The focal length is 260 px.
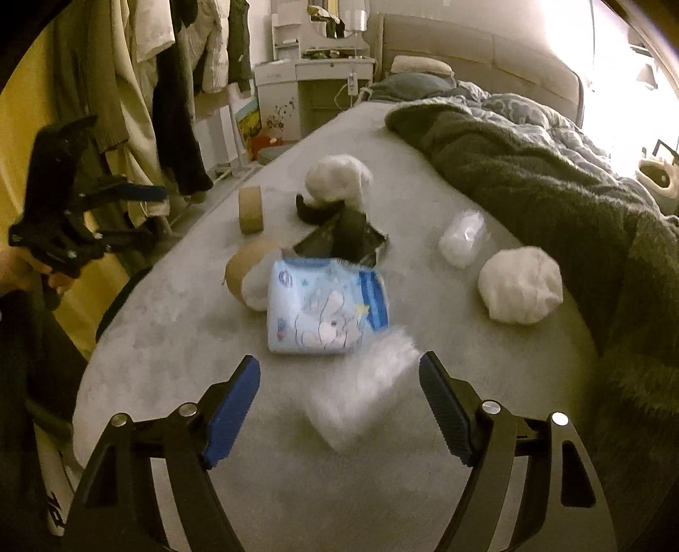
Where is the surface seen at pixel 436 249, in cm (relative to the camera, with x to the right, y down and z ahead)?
(8.7, -3.4, 22.3)

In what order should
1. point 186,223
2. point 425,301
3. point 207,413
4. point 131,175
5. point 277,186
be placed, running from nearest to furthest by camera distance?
point 207,413
point 425,301
point 277,186
point 131,175
point 186,223

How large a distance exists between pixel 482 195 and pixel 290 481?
0.328 metres

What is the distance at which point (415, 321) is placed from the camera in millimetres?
172

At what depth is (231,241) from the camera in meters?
0.237

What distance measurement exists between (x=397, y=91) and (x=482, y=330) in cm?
118.3

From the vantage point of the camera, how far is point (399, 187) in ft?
1.003

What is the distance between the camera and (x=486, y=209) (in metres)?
0.265

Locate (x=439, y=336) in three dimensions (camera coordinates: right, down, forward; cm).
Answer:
(6.6, 3.3, 16.4)

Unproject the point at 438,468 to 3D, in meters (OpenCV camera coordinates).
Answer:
(0.052, 0.096, 0.107)

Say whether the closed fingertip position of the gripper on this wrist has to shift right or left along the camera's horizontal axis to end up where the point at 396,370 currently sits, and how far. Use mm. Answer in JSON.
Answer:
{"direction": "right", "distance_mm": 30}

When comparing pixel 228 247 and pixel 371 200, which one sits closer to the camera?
pixel 228 247

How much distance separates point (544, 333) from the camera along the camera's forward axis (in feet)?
0.511

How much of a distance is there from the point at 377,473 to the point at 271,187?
329 millimetres

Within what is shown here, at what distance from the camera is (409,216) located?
0.854ft

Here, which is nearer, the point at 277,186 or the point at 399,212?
the point at 399,212

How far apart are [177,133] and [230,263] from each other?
68.3cm

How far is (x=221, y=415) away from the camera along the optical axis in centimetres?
6.8

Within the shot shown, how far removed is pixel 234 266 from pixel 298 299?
0.150 feet

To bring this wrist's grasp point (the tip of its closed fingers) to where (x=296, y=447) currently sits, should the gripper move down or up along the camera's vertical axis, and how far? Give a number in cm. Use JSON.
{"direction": "down", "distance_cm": 4.7}

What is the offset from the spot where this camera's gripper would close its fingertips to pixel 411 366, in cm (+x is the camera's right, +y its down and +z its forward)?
(4.0, 0.9, 1.3)

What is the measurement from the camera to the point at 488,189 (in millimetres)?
257

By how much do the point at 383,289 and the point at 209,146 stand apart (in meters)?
1.548

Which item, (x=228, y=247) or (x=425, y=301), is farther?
(x=228, y=247)

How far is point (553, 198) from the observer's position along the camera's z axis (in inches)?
7.05

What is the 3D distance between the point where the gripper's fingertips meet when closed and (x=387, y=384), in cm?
3.0

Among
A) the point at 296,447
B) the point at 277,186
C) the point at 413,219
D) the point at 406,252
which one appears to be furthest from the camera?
the point at 277,186
